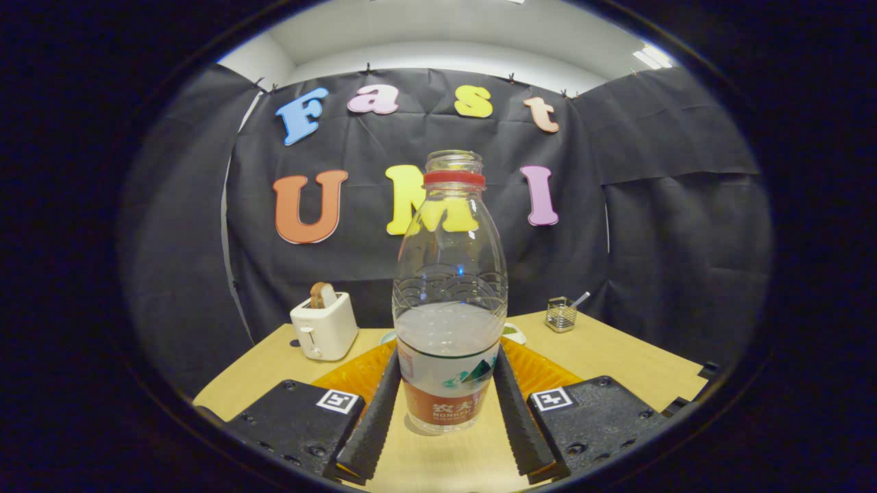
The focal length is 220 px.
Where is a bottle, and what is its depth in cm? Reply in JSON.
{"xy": [452, 278], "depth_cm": 9.4}
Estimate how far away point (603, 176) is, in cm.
94.6
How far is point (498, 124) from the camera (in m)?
0.870
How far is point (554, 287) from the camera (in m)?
0.906
